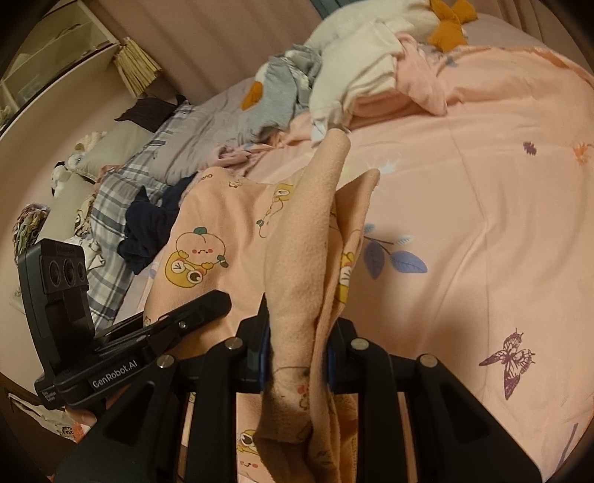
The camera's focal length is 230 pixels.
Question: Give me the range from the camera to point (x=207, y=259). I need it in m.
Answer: About 0.165 m

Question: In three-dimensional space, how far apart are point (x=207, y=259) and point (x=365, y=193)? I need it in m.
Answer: About 0.122 m

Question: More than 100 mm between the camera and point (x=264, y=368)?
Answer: No

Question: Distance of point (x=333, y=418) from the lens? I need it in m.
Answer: About 0.081 m

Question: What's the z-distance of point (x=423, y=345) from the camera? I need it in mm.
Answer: About 166 mm

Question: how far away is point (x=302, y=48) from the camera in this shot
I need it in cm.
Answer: About 44.6 cm

